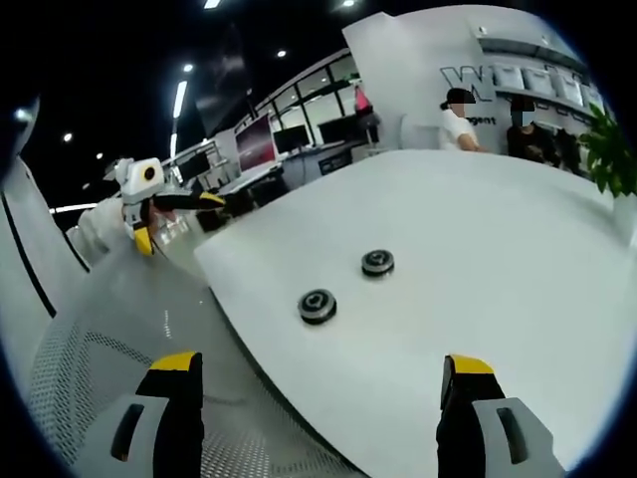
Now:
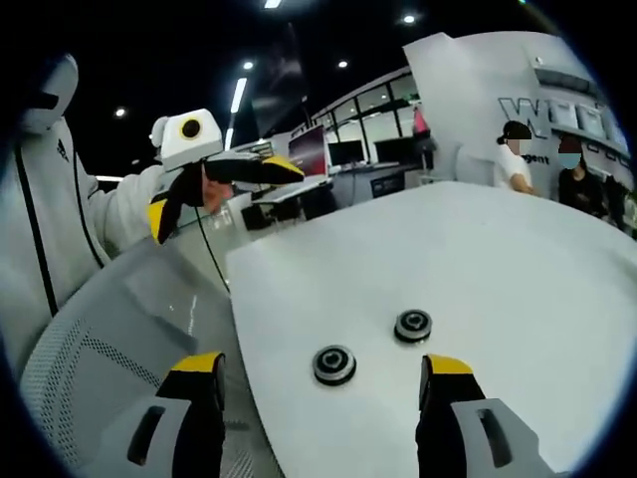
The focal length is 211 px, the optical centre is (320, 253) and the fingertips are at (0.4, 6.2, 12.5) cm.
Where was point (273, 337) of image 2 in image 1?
[255, 299]
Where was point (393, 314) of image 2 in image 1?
[358, 257]
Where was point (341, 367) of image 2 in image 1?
[323, 305]
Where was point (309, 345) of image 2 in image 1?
[289, 293]
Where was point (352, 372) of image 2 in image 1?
[334, 309]
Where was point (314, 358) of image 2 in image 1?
[298, 303]
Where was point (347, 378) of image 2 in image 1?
[330, 315]
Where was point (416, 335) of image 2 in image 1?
[381, 268]
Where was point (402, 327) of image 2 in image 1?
[367, 264]
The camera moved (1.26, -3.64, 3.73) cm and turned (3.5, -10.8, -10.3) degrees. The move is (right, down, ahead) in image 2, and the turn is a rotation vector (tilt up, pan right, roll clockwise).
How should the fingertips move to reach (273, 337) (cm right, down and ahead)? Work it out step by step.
In image 1: (255, 299)
Lens distortion: too large to triangulate
Depth by eye: about 26.0 cm
Right of the camera: about -6.3 cm
Down from the camera: about 11.1 cm
Offset = (right, down, depth) - fingertips = (-6.3, 11.1, 26.0) - (0.4, 6.2, 12.5) = (-6.7, 4.9, 13.5) cm
Between the fingers? no
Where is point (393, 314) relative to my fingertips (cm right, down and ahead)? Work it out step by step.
In image 1: (358, 257)
Lens distortion: too large to triangulate
Depth by eye: about 25.2 cm
Right of the camera: about 9.3 cm
Down from the camera: about 7.8 cm
Offset = (right, down, depth) - fingertips = (9.3, 7.8, 25.2) - (0.4, 6.2, 12.5) = (8.9, 1.6, 12.7) cm
Between the fingers? no
